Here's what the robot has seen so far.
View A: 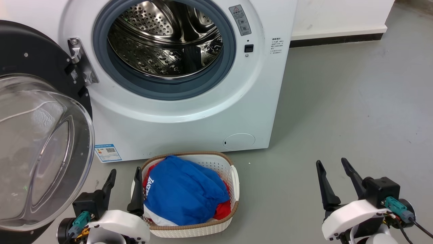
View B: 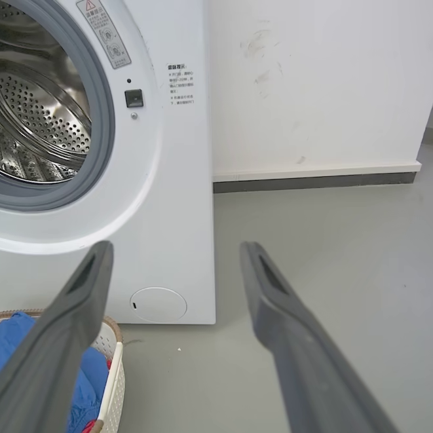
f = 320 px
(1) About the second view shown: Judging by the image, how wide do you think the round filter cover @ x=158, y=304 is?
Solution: approx. 11.2 cm
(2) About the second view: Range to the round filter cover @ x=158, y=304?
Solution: approx. 64.5 cm
